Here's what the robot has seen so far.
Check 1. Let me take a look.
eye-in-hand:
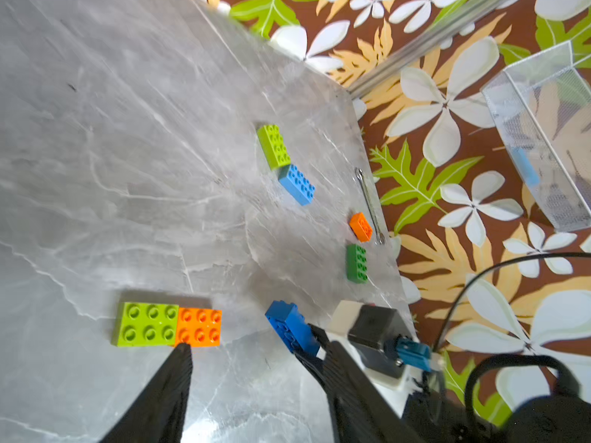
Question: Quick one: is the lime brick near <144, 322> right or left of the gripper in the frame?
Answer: Left

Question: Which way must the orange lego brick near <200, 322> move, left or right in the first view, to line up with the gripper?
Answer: Right

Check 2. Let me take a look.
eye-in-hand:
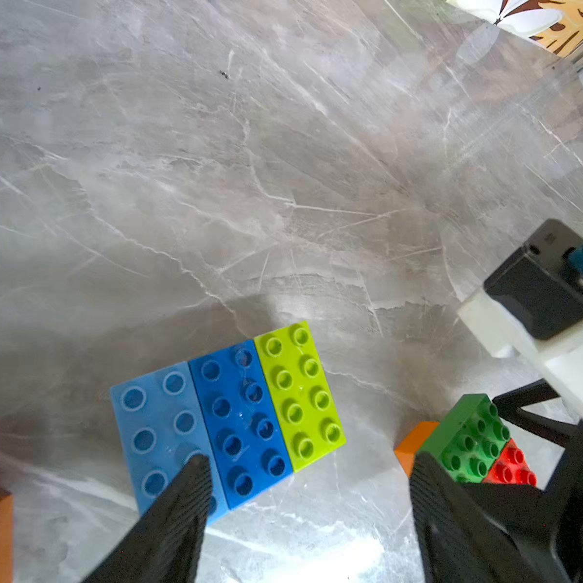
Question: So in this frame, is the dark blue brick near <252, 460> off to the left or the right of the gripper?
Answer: Left

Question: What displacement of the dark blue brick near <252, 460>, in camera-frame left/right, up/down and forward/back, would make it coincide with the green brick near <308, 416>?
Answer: Right by 2.5 cm, then up by 1.2 cm, then forward by 1.7 cm

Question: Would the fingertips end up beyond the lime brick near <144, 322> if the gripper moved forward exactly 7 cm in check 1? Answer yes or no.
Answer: No

